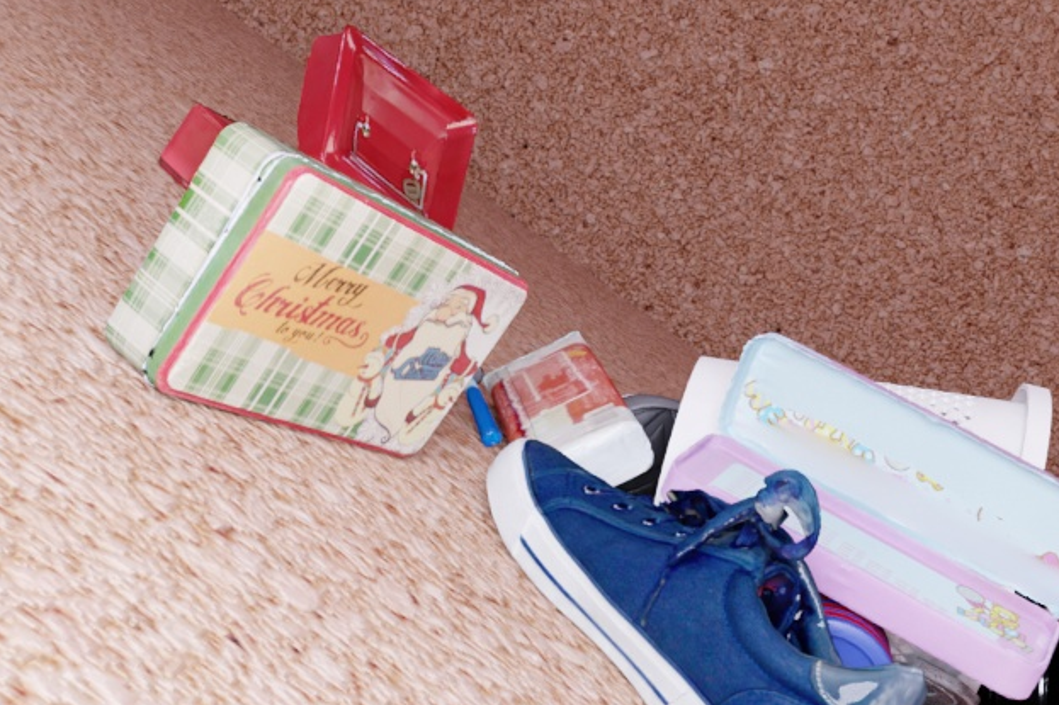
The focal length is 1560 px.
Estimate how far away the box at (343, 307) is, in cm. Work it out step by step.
Opposite edges: (159, 232), (461, 395)
Real span ~ 15.8 cm
Span in pixels = sqrt((461 - 159)**2 + (395 - 232)**2) = 343 px
Distance = focal length * real span / span in pixels = 1560 * 15.8 / 343 = 71.9 cm
